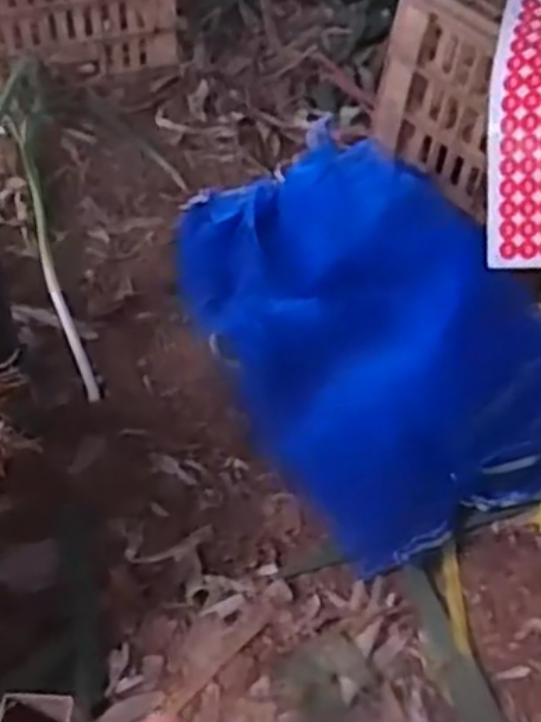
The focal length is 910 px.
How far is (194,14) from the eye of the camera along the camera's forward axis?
1.541 m

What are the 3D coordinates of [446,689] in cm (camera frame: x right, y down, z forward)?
(16.3, 30.6, 84.1)

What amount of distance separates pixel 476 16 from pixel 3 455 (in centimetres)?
71.9

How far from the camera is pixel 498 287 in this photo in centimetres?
100.5

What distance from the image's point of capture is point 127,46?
138.6 cm

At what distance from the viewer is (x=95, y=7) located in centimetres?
132.6

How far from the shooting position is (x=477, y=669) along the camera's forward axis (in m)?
0.854

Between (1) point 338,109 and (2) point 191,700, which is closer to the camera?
(2) point 191,700

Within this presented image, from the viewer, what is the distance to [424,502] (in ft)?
3.045

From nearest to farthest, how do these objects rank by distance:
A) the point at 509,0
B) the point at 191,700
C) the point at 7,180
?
the point at 191,700, the point at 509,0, the point at 7,180

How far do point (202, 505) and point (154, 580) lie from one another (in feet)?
0.326

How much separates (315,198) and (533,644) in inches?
22.41

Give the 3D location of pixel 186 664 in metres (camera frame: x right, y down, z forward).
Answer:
(-0.079, 0.285, 0.832)

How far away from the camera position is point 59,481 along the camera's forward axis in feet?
3.186

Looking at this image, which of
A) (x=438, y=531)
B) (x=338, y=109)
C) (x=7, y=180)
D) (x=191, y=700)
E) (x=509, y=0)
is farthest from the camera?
(x=338, y=109)

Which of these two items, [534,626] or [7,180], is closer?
[534,626]

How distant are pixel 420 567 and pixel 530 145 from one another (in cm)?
44.3

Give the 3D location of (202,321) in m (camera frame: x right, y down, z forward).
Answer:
(-0.083, -0.047, 1.104)

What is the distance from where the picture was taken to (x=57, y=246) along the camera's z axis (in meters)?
1.192

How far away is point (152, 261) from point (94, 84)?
0.366 m

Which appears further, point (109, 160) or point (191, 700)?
point (109, 160)

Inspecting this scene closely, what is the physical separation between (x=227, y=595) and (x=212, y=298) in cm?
38.4

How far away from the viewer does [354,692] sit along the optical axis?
817 millimetres
